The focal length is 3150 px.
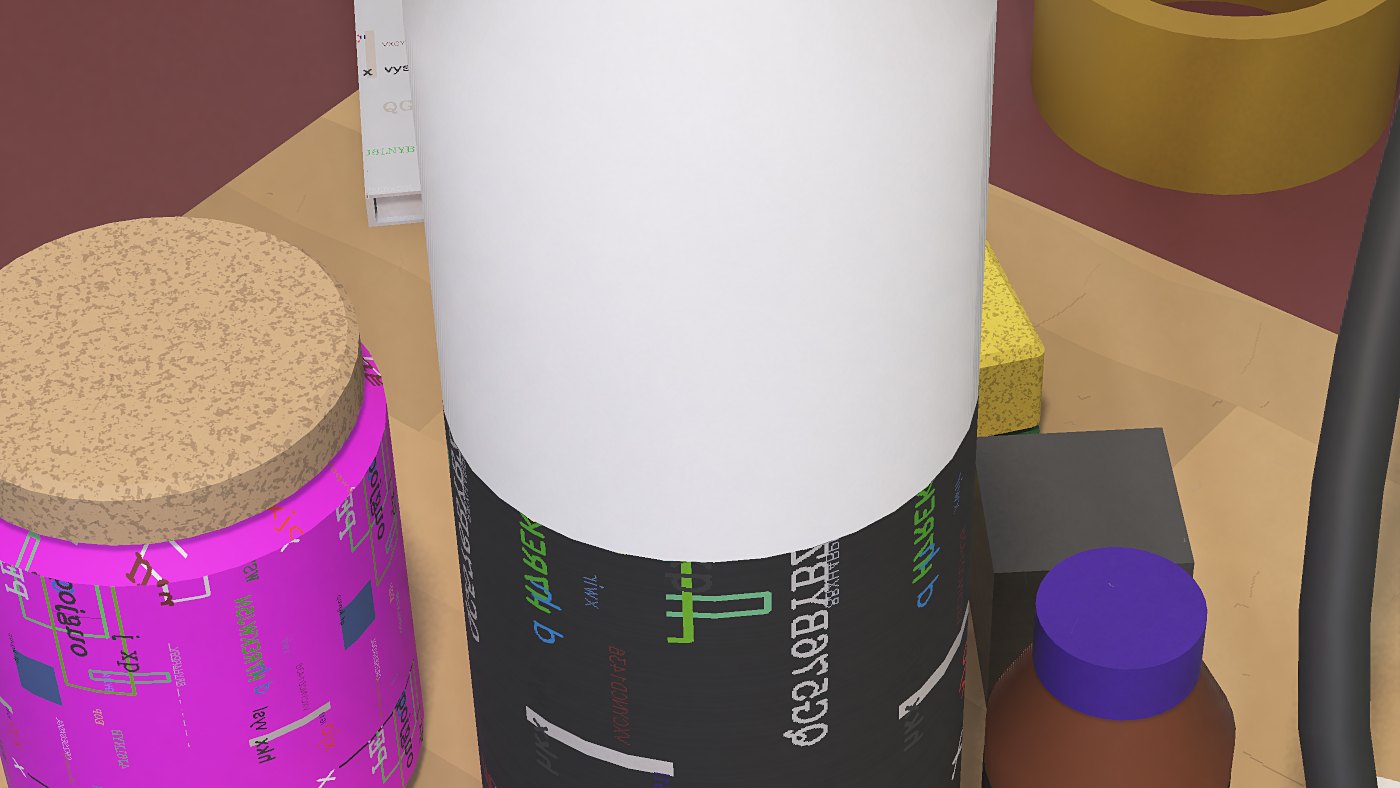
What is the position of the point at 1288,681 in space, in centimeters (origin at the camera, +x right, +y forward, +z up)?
(12.6, 67.2, -6.1)

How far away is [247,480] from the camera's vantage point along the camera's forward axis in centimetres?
56.6

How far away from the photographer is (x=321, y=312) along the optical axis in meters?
0.593

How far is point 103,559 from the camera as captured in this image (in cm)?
56.9

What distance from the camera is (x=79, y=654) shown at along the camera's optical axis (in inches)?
22.95

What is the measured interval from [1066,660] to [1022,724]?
0.021 meters

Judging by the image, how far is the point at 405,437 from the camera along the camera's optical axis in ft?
2.415

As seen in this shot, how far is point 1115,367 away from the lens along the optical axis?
74.9cm

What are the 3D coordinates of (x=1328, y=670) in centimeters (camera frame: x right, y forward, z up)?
(11.0, 54.9, -4.8)

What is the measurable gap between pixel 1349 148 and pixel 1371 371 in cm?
26.2

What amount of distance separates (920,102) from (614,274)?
50mm

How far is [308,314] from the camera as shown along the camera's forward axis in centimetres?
59.3

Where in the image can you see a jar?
(197, 520)

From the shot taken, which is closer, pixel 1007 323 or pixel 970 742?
pixel 970 742

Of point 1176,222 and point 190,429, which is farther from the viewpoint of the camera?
point 1176,222

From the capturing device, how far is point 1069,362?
75.1cm

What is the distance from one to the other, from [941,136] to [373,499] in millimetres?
184
